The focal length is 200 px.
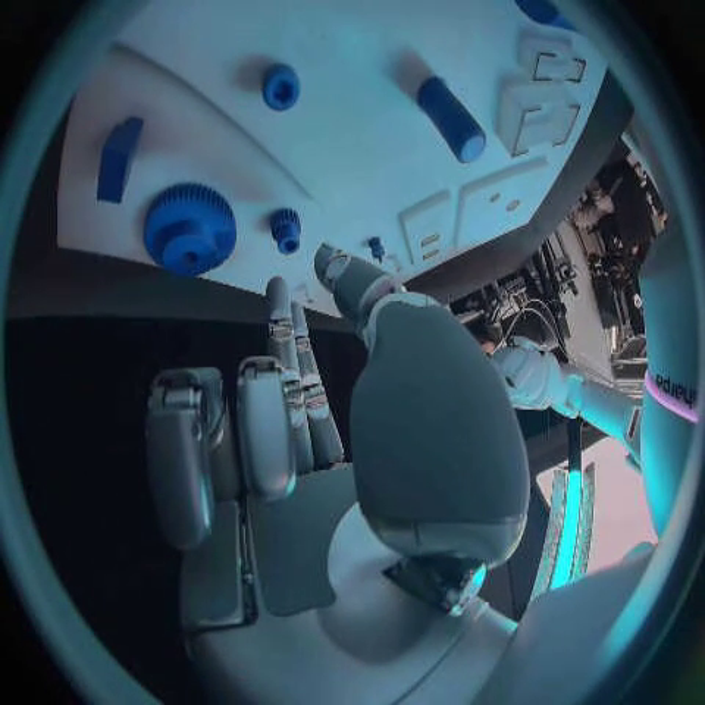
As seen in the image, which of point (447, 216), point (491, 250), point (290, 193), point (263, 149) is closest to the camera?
point (263, 149)

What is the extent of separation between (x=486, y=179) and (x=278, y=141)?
189 mm

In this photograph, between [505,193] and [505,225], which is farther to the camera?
[505,225]

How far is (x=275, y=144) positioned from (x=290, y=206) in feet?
0.156

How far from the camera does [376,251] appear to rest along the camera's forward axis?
0.195m

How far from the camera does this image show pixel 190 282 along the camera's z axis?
0.160 metres

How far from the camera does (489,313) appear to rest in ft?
4.171

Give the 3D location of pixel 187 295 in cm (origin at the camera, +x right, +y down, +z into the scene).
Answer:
(-17.7, -4.9, 17.3)

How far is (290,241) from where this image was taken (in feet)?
0.435

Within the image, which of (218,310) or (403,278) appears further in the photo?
(403,278)

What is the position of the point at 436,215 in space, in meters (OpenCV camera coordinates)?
(0.091, -0.111, 0.171)

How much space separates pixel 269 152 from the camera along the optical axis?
3.20 inches

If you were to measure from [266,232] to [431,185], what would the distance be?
0.470 ft

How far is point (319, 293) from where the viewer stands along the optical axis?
0.265m

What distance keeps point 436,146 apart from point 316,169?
87 mm

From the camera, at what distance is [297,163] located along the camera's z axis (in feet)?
0.306

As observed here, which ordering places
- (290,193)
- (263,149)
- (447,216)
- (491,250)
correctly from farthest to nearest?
(491,250) > (447,216) > (290,193) > (263,149)

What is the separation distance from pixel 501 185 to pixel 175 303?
36.5 cm

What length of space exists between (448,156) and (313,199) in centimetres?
10.9

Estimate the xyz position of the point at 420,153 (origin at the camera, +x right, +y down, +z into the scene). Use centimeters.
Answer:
(5.2, -11.2, 10.7)

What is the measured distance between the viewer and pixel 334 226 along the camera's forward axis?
0.162 metres

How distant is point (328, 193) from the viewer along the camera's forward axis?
0.403 feet

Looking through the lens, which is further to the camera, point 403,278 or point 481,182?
point 403,278
